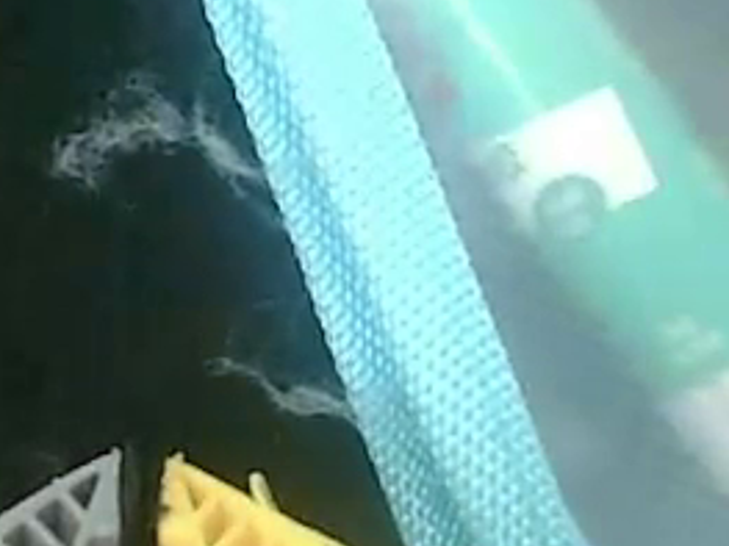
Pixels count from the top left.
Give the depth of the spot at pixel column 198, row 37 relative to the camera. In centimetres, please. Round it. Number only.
14
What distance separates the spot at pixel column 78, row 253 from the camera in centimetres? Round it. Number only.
14
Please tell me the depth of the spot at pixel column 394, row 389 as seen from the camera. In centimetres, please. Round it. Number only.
13
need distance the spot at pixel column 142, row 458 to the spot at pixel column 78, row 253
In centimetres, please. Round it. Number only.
2
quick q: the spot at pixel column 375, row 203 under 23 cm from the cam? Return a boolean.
true
